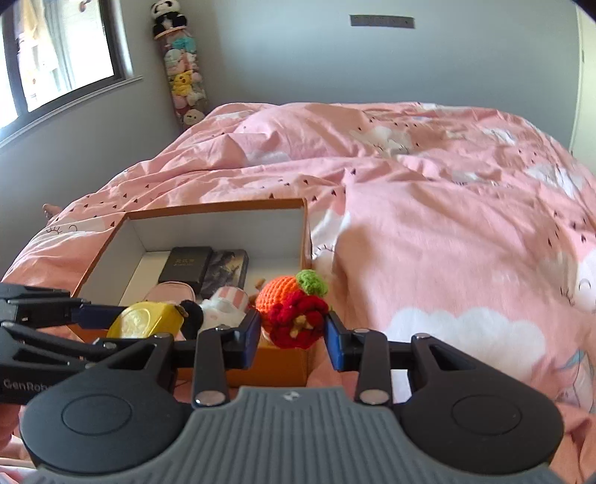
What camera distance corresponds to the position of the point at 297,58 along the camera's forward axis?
5.475 feet

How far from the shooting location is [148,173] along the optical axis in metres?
0.753

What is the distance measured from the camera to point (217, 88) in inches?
76.30

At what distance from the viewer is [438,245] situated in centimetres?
28.0

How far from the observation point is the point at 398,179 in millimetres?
505

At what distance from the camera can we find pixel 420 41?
1.349 meters

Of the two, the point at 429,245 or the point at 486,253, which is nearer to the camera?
the point at 486,253

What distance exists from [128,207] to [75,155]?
43.79 inches

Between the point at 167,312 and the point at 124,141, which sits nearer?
the point at 167,312

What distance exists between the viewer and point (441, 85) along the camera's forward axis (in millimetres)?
1511

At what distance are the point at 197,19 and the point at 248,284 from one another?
2298 mm

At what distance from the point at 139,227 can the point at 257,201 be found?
0.709 feet

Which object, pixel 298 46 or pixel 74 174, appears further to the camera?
pixel 298 46

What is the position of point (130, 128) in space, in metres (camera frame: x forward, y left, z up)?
(1.562, 1.122, 0.849)

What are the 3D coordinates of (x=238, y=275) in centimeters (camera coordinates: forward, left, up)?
(40.3, 7.9, -3.6)

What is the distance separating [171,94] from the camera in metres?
1.851

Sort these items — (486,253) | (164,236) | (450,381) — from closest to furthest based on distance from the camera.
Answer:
(450,381)
(486,253)
(164,236)

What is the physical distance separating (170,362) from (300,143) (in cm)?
66.2

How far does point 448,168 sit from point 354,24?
159.9 centimetres

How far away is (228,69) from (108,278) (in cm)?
208.3

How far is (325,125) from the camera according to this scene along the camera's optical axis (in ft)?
2.191

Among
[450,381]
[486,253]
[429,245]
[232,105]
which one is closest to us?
[450,381]

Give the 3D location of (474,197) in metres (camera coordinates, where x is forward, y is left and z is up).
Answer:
(0.357, -0.277, 0.081)
